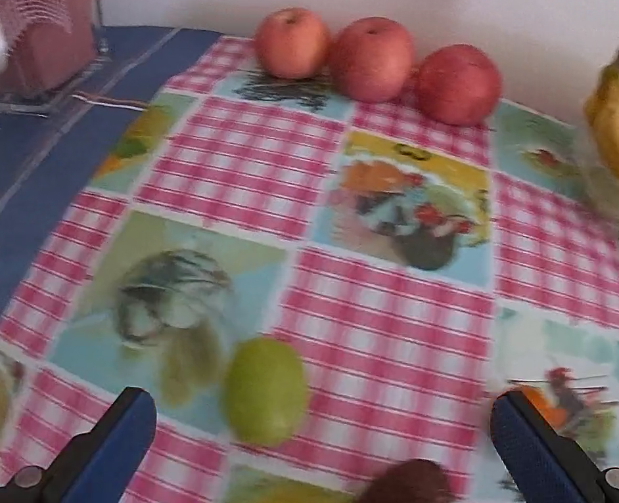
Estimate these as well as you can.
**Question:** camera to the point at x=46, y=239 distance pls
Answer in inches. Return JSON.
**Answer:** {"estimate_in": 9.3}

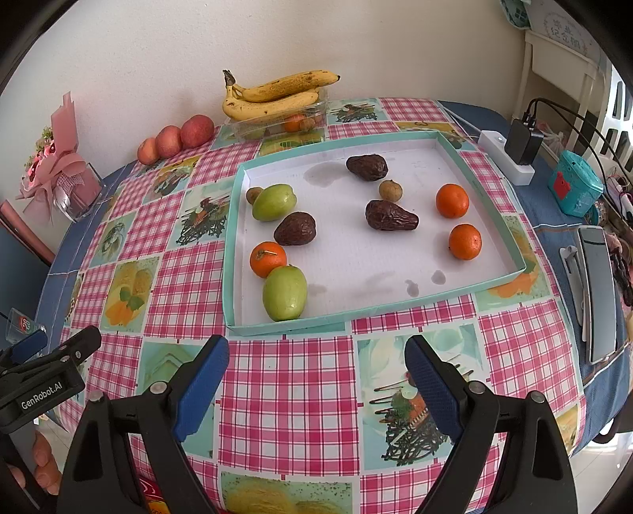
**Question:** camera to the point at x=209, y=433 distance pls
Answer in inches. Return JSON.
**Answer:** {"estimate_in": 6.7}

